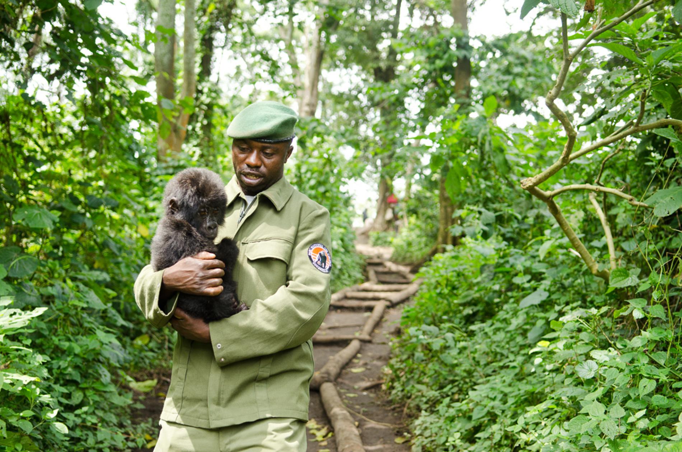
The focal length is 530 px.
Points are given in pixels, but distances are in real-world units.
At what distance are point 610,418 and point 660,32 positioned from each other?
6.97 feet

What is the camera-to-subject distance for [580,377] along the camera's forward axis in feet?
9.20

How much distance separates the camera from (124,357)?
178 inches

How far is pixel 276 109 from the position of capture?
7.80ft

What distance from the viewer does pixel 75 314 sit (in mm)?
4016

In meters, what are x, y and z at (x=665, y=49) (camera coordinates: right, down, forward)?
(1.50, -0.82, 2.47)

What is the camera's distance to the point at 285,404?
7.01ft

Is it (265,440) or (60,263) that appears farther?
(60,263)

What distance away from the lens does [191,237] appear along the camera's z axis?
7.48ft

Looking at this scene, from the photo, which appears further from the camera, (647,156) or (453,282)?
(453,282)

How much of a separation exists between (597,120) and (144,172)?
4854 mm

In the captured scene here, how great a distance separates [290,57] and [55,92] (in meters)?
8.11

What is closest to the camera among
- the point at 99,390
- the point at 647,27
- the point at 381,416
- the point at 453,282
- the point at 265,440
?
the point at 265,440

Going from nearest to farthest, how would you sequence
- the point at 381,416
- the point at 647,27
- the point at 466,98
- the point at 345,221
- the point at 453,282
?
the point at 647,27 < the point at 381,416 < the point at 453,282 < the point at 466,98 < the point at 345,221

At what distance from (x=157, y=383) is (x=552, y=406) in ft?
13.9

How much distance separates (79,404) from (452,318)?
3.72 metres

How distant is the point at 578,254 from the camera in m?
3.53

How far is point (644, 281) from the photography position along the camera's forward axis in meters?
3.04

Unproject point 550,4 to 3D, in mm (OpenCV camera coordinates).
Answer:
(855, -905, 2176)

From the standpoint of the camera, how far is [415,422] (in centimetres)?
462

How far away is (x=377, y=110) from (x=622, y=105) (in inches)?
599

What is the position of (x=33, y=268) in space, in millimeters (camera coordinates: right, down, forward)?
(-2051, 281, 3555)

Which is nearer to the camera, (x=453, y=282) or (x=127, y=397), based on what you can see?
(x=127, y=397)
